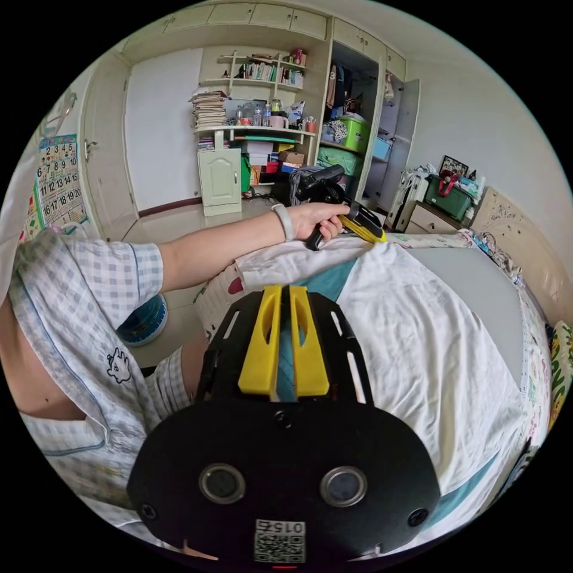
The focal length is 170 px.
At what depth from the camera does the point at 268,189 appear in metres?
2.07

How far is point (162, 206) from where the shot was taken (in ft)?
5.90

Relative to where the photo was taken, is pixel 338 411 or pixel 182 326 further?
pixel 182 326

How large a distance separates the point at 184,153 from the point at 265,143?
39.87 inches

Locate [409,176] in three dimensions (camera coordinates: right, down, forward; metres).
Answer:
(1.366, -1.265, 1.281)

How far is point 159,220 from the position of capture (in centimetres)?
162.6

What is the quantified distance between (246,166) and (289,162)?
1.630ft

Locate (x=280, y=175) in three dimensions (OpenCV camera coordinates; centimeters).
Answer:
(-3.6, -142.3, 179.0)

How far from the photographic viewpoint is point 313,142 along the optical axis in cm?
143.8

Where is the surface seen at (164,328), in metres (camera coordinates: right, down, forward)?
(-0.552, 0.165, 0.664)

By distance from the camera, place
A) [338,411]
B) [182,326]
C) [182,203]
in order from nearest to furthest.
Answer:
[338,411]
[182,326]
[182,203]

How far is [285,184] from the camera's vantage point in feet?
5.85

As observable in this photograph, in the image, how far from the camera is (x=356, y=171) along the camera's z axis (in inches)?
69.61

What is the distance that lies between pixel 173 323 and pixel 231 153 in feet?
5.36

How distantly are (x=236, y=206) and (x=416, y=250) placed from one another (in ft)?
6.07

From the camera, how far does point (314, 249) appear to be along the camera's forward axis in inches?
10.28

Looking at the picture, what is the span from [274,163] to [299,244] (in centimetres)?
210.4

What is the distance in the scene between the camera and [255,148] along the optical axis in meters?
1.52

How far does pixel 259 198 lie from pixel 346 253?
227.3 centimetres

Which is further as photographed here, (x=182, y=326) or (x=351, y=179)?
(x=351, y=179)

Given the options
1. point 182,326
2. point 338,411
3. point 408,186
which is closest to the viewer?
point 338,411

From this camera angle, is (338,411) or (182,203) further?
(182,203)

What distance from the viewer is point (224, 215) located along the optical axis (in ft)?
5.61
